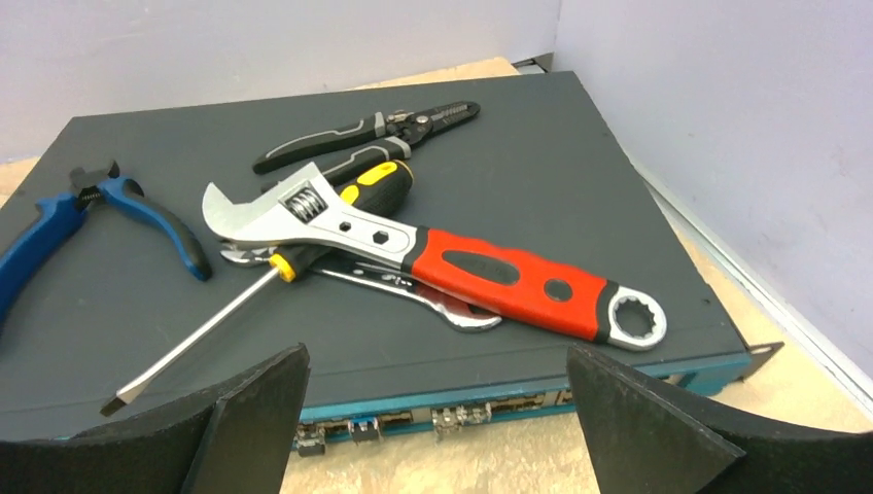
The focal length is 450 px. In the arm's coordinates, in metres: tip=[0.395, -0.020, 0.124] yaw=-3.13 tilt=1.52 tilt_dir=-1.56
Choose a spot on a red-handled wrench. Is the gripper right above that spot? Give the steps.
Red-handled wrench: pixel (494, 278)
Spot straight below the gripper: (454, 477)
Offset right in the picture ≈ 0.026 m
Offset up in the picture ≈ 0.072 m
Picture right, in the arm's axes = (cos(yaw), sin(yaw)) = (cos(-3.13), sin(-3.13)) = (-1.000, -0.012)
Picture up, in the arm's axes = (-sin(yaw), cos(yaw)) = (0.012, -1.000)
Move = offset right × picture right + offset up × picture up = 0.026 × (-1.000, -0.012) + 0.072 × (0.012, -1.000) = (-0.025, -0.072) m
Target = tip + move = (0.395, -0.020) + (-0.025, -0.072) = (0.370, -0.092) m
Length of the move = √((-0.025)² + (-0.072)²) = 0.076 m
Lined up (within 0.02 m)? 0.076 ≥ 0.02, so no
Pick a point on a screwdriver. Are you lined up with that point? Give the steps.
Screwdriver: pixel (206, 329)
Spot straight below the gripper: (454, 477)
Offset right in the picture ≈ -0.118 m
Offset up in the picture ≈ 0.052 m
Picture right, in the arm's axes = (cos(yaw), sin(yaw)) = (cos(-3.13), sin(-3.13)) = (-1.000, -0.012)
Picture up, in the arm's axes = (-sin(yaw), cos(yaw)) = (0.012, -1.000)
Move = offset right × picture right + offset up × picture up = -0.118 × (-1.000, -0.012) + 0.052 × (0.012, -1.000) = (0.119, -0.051) m
Target = tip + move = (0.395, -0.020) + (0.119, -0.051) = (0.514, -0.071) m
Length of the move = √(0.119² + (-0.051)²) = 0.129 m
Lined up (within 0.02 m)? 0.129 ≥ 0.02, so no
